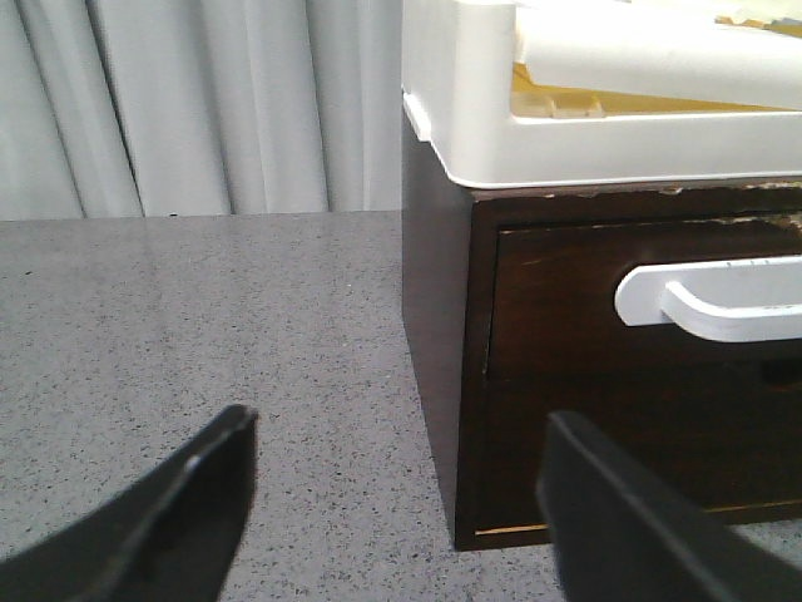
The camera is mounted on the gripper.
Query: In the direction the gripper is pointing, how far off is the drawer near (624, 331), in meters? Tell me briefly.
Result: 0.162 m along the approach axis.
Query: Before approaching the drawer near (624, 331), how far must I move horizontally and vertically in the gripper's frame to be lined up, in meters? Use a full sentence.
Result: Move the gripper 0.106 m to the right and 0.054 m down.
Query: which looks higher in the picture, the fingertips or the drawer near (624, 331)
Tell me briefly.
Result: The drawer near (624, 331) is higher in the picture.
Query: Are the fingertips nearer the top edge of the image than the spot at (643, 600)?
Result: Yes.
